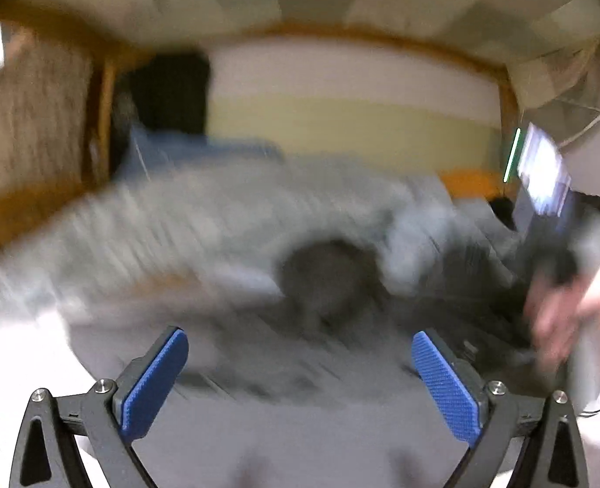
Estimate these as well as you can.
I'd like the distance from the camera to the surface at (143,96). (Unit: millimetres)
The depth is 908 mm.
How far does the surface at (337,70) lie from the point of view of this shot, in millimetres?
About 978 mm from the camera.
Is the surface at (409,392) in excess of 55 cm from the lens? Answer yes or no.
No.
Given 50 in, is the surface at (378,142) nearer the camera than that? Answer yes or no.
Yes.
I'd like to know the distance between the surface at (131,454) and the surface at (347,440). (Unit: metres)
It comes to 0.243 m.
